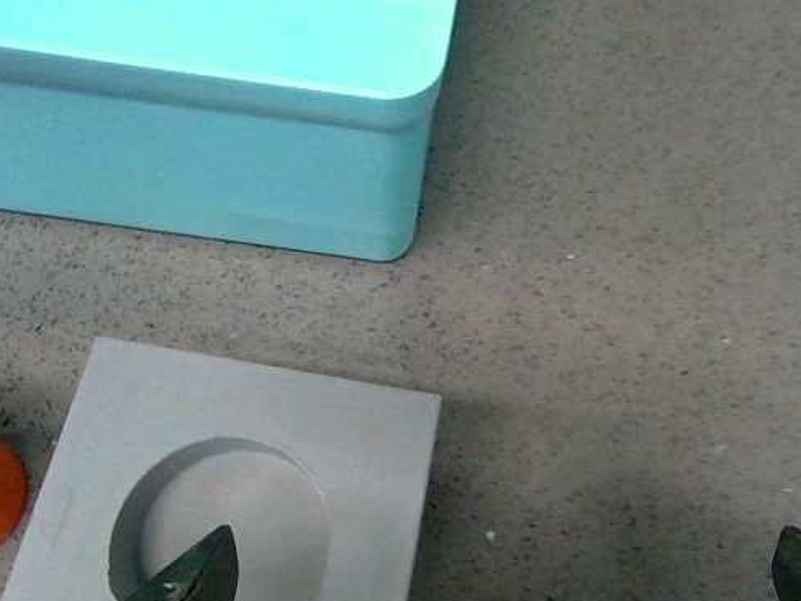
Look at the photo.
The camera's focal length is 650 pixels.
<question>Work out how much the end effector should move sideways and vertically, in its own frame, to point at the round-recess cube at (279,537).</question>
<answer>Left 47 millimeters and down 39 millimeters.</answer>
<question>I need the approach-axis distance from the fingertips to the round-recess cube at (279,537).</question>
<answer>44 millimeters.</answer>
